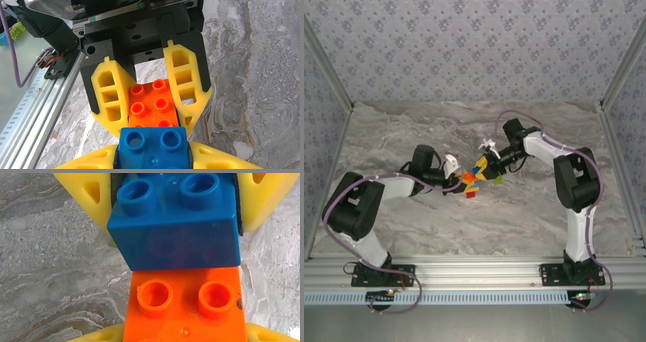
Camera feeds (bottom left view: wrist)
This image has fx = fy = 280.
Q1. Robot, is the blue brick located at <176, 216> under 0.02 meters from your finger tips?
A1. no

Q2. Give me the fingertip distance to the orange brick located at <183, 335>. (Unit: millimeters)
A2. about 24 millimeters

